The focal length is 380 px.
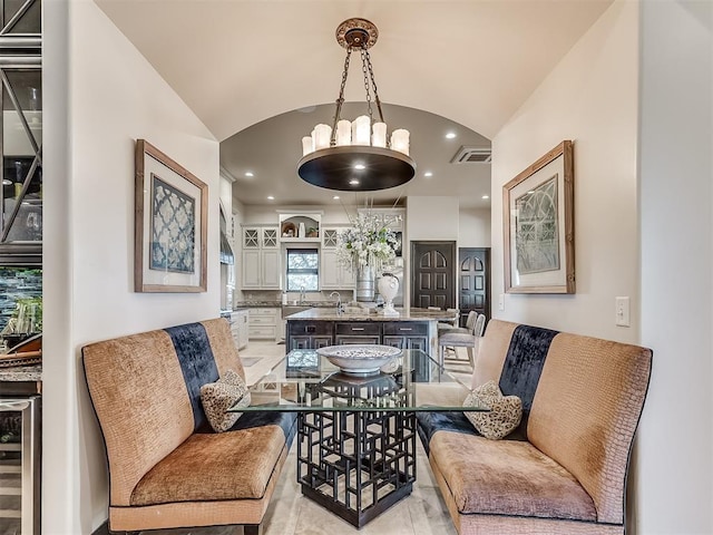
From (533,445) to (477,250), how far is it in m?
7.30

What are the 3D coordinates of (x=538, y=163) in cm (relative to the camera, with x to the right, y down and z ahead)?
(109, -62, 228)

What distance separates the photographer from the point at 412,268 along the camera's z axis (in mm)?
7605

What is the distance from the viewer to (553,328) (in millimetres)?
2137

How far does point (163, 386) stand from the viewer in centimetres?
181

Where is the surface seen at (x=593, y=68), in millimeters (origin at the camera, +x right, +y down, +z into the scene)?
(1124, -944, 1812)

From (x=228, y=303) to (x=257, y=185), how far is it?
2.14m

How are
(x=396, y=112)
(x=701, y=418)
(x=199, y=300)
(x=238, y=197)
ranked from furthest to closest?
(x=238, y=197), (x=396, y=112), (x=199, y=300), (x=701, y=418)

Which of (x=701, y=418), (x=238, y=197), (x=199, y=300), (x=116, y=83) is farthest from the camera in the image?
(x=238, y=197)

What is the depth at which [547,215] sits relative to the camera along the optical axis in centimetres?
219

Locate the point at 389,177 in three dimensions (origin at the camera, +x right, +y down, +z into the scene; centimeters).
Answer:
(22, -61, 259)

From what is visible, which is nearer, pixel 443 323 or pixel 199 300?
pixel 199 300

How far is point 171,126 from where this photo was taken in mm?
2373

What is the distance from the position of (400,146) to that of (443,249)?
537 cm

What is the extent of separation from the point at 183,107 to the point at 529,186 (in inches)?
90.9

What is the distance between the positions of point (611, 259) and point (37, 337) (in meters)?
2.58

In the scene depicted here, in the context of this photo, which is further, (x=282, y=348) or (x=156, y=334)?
(x=282, y=348)

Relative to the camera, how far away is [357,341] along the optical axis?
3.91 m

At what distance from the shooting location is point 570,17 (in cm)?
181

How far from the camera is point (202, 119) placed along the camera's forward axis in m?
2.80

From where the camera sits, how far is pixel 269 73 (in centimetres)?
254

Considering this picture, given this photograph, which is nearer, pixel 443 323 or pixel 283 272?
pixel 443 323

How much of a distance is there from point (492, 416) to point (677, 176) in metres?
1.34
